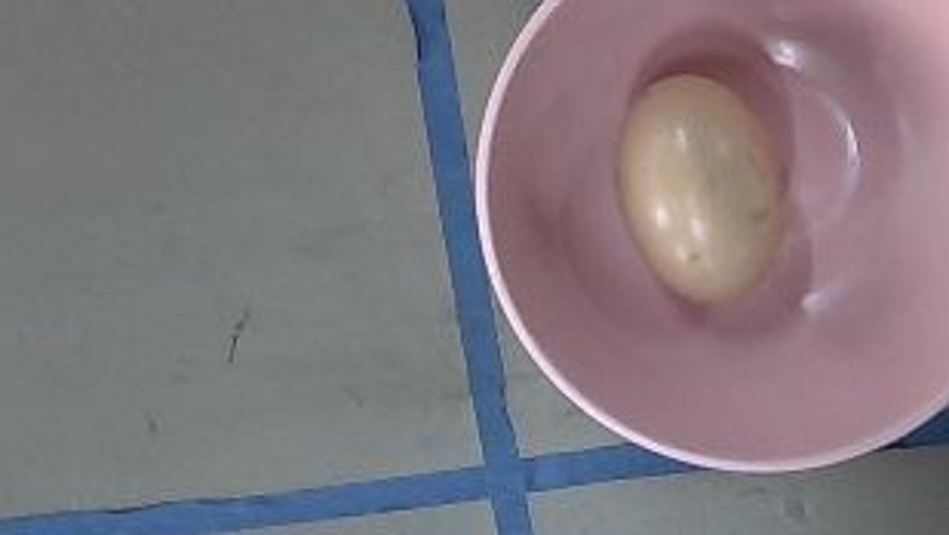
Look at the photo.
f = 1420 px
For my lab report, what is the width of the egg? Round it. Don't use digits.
Four centimetres
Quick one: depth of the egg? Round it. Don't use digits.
Thirty-five centimetres
